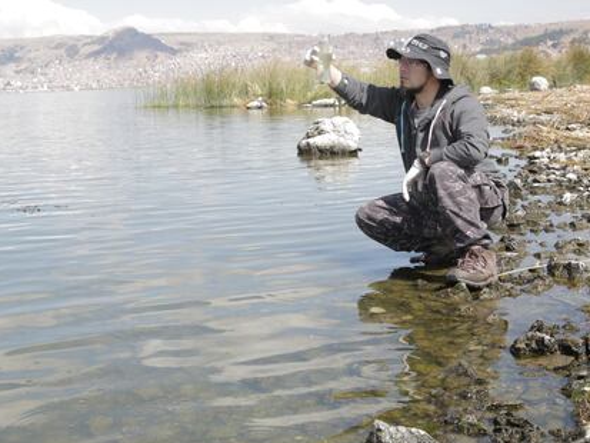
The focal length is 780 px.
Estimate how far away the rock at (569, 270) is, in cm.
644.5
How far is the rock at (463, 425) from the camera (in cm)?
371.7
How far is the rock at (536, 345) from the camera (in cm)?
466.4
